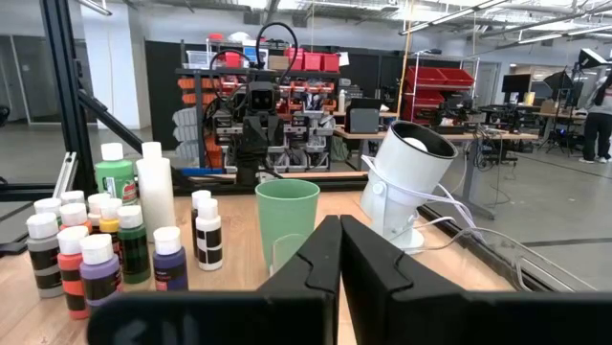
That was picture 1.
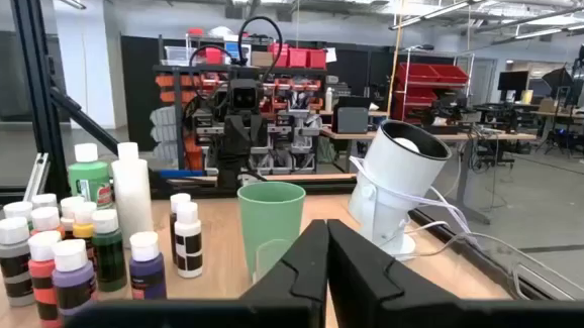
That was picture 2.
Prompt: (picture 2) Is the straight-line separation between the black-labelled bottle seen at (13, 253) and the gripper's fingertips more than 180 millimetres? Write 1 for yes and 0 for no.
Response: 1

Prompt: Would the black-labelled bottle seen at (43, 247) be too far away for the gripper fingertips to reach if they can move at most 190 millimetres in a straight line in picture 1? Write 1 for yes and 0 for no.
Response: 1

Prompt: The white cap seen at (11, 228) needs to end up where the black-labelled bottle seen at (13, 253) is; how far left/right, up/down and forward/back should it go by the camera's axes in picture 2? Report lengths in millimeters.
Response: 1 millimetre right; 28 millimetres down; 2 millimetres forward.

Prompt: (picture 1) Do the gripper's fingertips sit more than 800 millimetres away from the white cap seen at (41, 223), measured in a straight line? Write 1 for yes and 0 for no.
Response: 0

